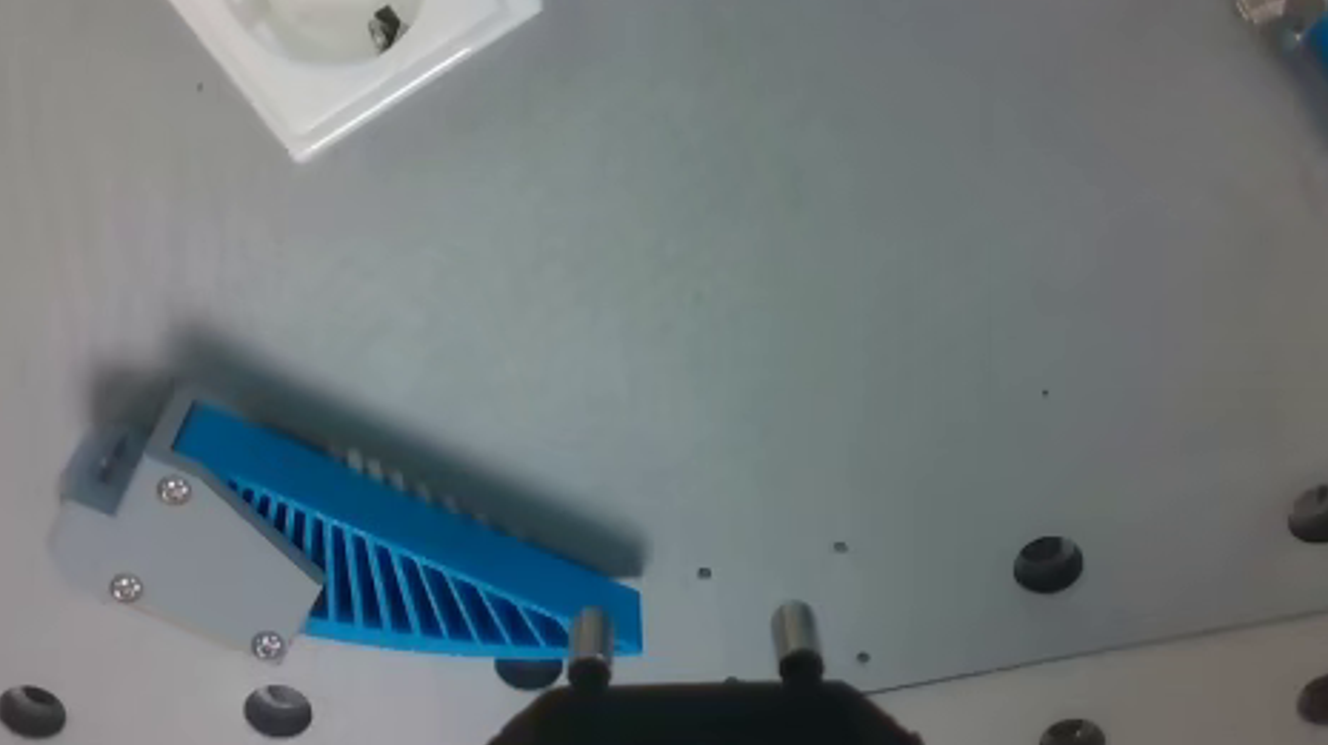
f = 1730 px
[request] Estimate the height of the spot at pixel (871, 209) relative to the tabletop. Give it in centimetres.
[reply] 0.0
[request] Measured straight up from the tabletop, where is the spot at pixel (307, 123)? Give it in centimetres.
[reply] 5.2
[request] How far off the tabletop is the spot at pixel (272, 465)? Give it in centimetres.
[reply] 2.4
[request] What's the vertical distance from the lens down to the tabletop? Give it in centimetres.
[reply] 38.3
